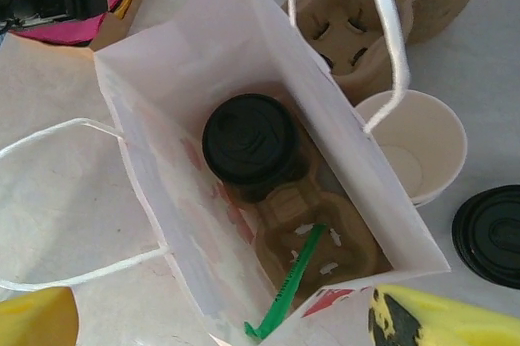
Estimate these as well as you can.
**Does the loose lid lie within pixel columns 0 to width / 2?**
no

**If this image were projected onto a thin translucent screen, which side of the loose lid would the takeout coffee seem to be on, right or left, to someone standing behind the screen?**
right

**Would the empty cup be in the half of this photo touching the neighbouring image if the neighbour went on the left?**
no

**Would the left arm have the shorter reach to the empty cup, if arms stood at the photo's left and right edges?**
no

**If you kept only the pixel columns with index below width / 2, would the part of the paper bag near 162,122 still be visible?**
yes

